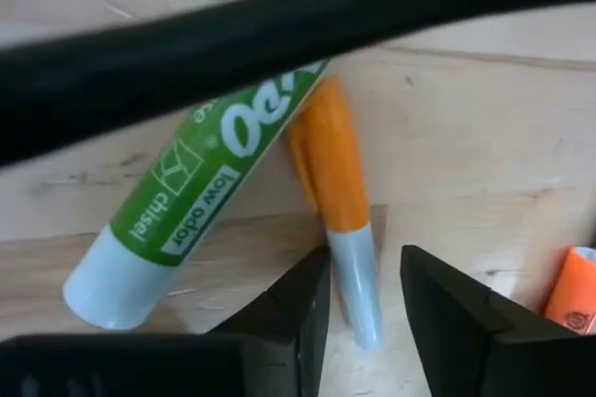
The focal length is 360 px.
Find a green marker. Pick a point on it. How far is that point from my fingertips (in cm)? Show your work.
Where the fingertips would meet: at (368, 264), depth ≈ 11.0 cm
Green marker: at (124, 275), depth ≈ 7.2 cm
Forward = object depth − fingertip depth = 7.2 − 11.0 = -3.8 cm
Right of the fingertips ≈ -5.3 cm
Down from the fingertips ≈ -0.4 cm
Total distance = √(forward² + right² + down²) = √((-3.8)² + (-5.3)² + (-0.4)²) = 6.5 cm
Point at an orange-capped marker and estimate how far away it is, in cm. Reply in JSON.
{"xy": [322, 128], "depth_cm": 8.8}
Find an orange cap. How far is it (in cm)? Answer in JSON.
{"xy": [592, 270], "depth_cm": 13.9}
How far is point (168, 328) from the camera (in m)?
0.099
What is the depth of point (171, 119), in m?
0.079
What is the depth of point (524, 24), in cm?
10.1
